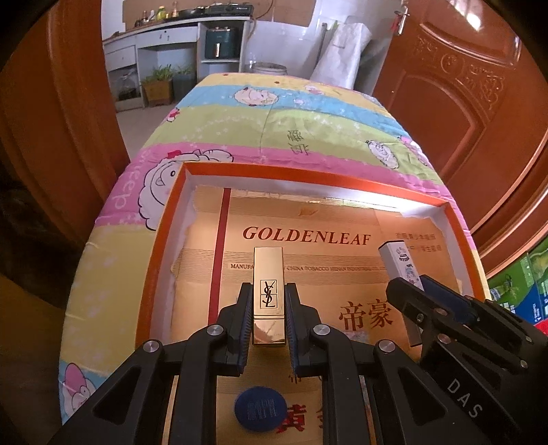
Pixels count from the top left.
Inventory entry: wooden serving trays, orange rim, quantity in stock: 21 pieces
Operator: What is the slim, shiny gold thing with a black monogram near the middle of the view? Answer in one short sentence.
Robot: It looks like a gold lipstick case with a YSL logo.
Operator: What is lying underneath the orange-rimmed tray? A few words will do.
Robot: A pastel striped cloth
Operator: depth check: the orange-rimmed tray at [164, 246] vs the blue round cap at [260, 407], which is farther
Robot: orange-rimmed tray
Operator: Give me the range from the camera to the gold YSL lipstick case at [269, 294]. Measure in inches. Just the number.
Robot: 4.6
Operator: Estimate depth: the box at [402, 264]. Measure in inches. Just the number.
Robot: 5.0
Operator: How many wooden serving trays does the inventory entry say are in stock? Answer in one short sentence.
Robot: The inventory lists 21 pieces in stock.
Operator: Estimate the distance between the camera and the cartoon-sheep bedsheet at [274, 130]. Measure in inches. Just the number.
Robot: 10.5
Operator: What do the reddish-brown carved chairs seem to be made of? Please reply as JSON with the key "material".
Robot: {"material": "wood"}
